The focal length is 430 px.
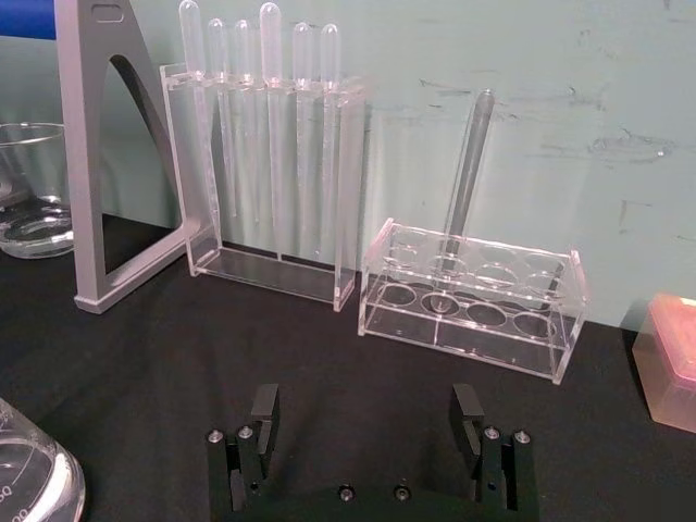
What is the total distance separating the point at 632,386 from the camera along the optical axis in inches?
12.16

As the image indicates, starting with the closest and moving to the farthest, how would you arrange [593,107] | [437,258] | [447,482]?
[447,482] → [593,107] → [437,258]

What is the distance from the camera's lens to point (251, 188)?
436mm

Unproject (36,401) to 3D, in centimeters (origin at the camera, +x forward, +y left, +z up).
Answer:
(27.7, 20.2, -9.2)

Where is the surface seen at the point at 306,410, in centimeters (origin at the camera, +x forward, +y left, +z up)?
(28.0, 2.6, -9.8)

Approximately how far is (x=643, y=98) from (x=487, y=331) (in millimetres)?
199

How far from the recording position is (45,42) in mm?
446

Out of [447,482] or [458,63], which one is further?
[458,63]

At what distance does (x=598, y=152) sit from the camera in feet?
1.03

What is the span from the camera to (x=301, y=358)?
0.32 meters

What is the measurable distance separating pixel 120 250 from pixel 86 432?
0.791 ft

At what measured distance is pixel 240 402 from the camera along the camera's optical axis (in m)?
0.28

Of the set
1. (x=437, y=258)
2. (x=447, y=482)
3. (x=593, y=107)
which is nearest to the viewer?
(x=447, y=482)

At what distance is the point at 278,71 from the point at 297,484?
0.910 ft

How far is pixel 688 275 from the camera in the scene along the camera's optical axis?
0.33 m

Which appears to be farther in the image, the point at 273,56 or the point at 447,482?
the point at 273,56

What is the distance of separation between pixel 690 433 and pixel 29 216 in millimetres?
572

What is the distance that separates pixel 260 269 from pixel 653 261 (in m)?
0.34

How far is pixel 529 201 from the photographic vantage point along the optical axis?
348mm

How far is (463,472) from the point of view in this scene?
0.810ft

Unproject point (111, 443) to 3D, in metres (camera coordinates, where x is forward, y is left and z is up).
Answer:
(0.253, 0.139, -0.109)

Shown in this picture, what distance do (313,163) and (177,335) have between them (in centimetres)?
19.1

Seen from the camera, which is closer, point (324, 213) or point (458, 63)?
point (458, 63)
